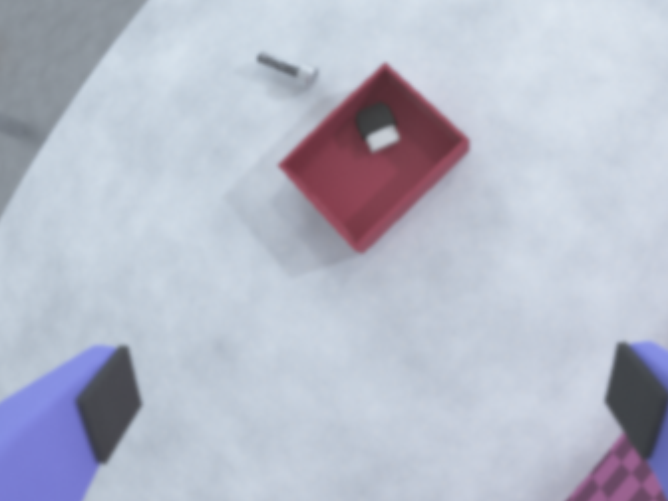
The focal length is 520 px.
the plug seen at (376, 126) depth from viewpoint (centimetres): 36.8
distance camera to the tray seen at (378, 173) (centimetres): 37.7
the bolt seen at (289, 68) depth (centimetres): 38.9
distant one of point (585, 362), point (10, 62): point (10, 62)
